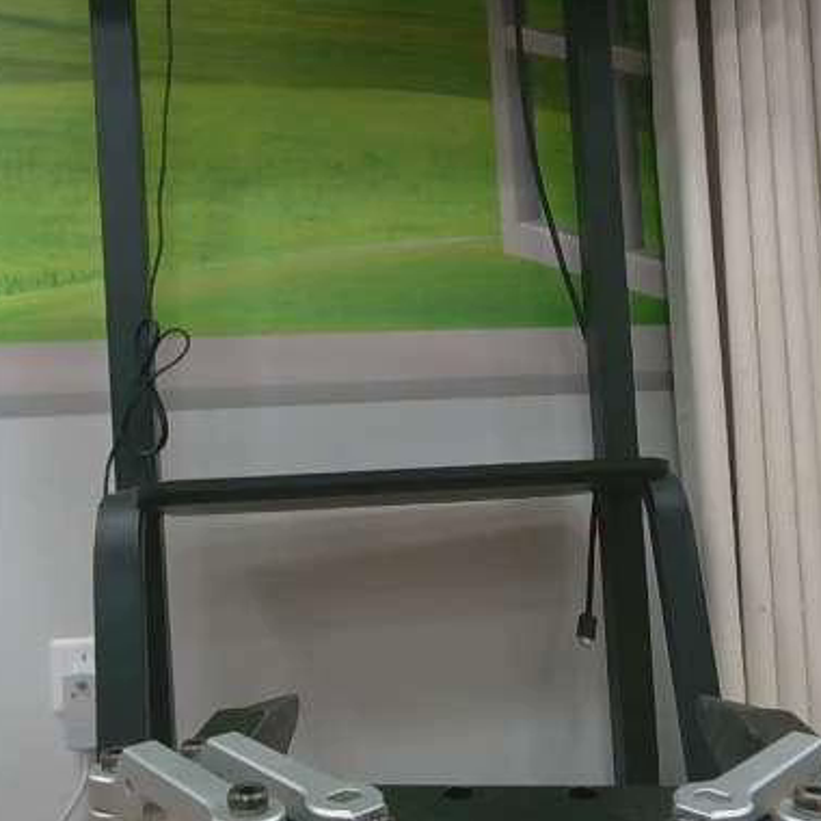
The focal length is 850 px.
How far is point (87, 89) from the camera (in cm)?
96.4
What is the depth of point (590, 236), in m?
0.957
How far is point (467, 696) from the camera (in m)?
1.031
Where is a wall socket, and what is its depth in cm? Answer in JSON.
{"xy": [72, 653], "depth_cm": 94.9}
